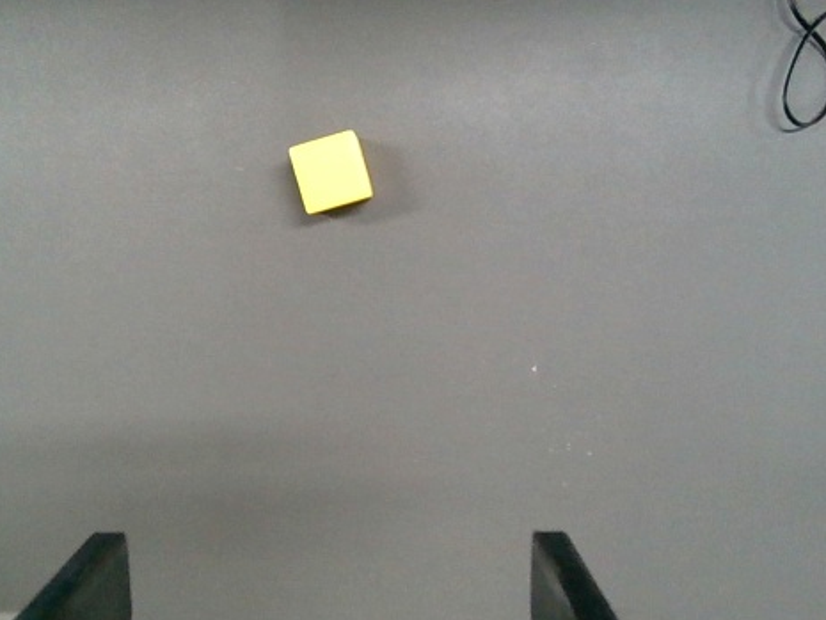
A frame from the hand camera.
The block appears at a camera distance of 19.7 inches.
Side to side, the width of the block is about 2.1 inches.
